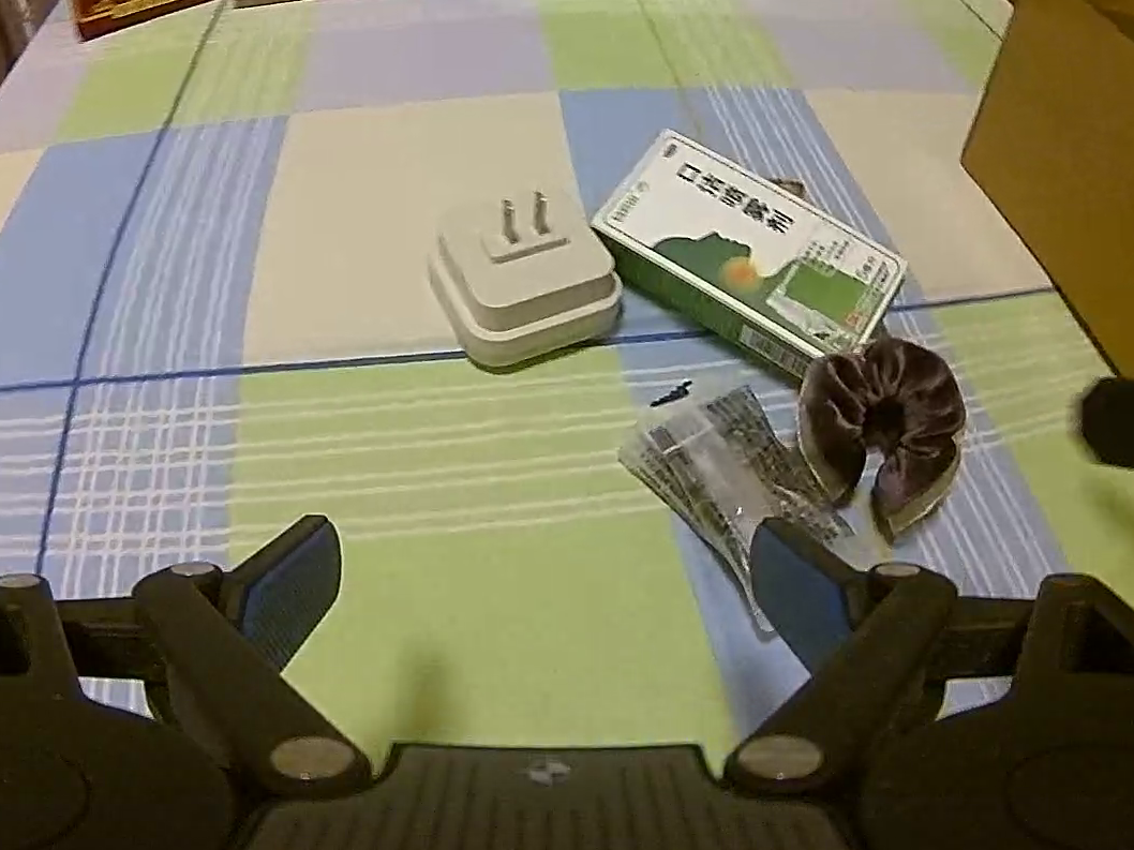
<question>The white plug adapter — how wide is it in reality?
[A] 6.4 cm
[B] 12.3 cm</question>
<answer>A</answer>
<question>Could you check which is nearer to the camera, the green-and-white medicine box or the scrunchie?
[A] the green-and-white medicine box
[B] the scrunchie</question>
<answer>B</answer>
